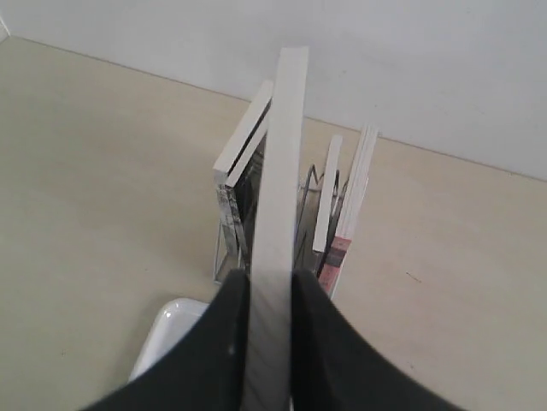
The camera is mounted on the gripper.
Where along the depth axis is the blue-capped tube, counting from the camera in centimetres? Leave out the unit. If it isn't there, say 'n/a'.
n/a

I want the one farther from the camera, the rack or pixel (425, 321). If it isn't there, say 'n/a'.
rack

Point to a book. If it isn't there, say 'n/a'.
(282, 171)

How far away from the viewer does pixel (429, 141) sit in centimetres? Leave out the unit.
69.5

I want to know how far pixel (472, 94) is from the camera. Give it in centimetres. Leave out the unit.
59.9

